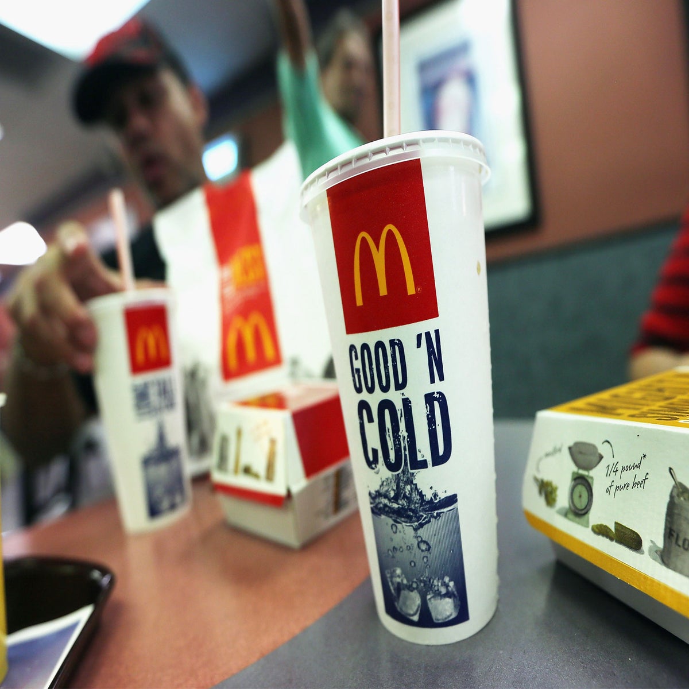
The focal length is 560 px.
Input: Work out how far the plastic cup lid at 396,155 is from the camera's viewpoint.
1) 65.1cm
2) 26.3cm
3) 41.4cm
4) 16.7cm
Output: 2
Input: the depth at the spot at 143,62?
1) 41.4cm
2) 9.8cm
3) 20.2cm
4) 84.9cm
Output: 4
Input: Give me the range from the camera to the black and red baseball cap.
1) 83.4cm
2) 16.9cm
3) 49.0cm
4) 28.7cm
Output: 1
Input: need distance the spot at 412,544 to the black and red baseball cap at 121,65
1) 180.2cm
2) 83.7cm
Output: 2
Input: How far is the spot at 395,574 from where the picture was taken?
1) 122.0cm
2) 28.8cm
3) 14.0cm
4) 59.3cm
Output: 2
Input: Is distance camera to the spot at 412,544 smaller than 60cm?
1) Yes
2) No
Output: 1
